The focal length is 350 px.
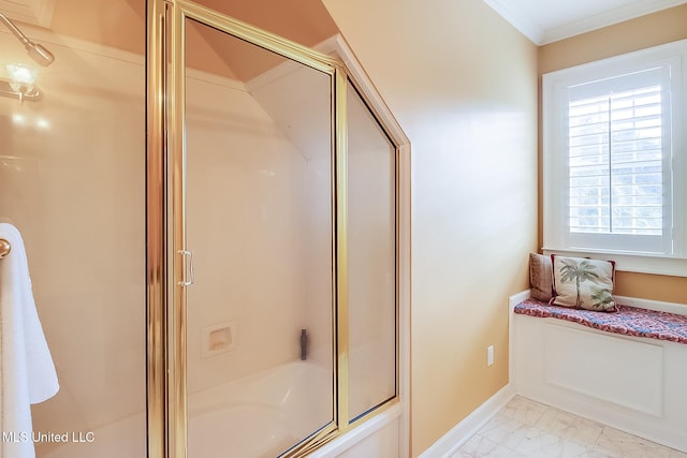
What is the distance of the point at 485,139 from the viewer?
2.24m

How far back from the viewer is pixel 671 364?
1.96 metres

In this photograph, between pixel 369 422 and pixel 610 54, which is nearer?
pixel 369 422

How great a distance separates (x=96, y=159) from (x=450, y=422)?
86.5 inches

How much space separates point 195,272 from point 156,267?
0.69 metres

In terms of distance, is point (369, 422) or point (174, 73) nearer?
point (174, 73)

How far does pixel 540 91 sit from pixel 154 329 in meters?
3.17

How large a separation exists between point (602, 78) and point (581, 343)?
1.92 m

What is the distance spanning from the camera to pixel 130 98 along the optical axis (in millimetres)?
1402

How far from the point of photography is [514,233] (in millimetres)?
2559

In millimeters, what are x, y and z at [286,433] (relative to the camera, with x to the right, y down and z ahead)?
(-278, 994, 1688)

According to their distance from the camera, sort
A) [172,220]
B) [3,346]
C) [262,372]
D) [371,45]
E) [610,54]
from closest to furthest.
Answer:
[3,346] → [172,220] → [371,45] → [262,372] → [610,54]

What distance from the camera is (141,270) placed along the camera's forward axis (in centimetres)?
132

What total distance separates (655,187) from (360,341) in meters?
2.30

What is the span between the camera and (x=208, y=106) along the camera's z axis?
5.91ft

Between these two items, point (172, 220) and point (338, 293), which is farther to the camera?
point (338, 293)

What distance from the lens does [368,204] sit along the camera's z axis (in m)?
1.76

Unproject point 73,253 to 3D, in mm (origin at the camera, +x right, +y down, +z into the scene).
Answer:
(-1103, 101, 1423)

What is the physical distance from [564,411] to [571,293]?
31.0 inches

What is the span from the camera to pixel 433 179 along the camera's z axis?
1.83 metres

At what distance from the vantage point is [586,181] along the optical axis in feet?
8.69

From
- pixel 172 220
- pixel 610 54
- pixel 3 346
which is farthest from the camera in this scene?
pixel 610 54

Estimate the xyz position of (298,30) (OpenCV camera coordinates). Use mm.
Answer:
(-189, -843, 1478)
